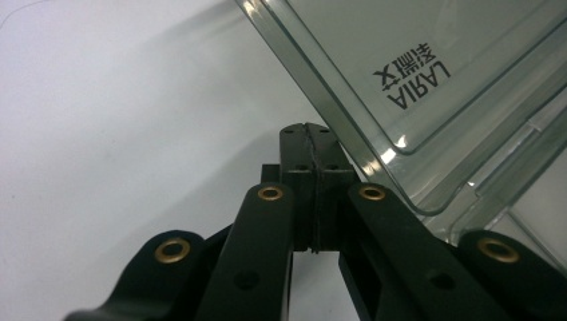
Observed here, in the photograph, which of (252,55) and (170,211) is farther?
(252,55)

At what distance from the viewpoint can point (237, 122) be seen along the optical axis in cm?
11.5

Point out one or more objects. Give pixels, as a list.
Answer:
- lid (429, 74)

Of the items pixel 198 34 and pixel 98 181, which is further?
pixel 198 34

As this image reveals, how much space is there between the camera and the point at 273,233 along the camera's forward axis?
6.2cm

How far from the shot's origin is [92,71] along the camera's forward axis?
115 millimetres

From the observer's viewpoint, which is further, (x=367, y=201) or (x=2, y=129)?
(x=2, y=129)

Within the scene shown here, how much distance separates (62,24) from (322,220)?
132 millimetres

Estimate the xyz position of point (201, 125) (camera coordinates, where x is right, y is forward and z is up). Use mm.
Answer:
(-32, 113, 14)

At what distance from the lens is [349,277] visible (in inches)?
3.00

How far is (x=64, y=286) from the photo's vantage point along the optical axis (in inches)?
3.54

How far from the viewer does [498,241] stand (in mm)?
62

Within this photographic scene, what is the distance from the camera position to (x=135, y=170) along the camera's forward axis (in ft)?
0.342

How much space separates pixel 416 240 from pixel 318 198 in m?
0.029

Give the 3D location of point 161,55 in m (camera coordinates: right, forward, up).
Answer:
(-0.051, 0.120, 0.044)

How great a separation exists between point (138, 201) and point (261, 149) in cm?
4.7

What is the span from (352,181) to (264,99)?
55 mm

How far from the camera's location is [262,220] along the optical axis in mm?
66
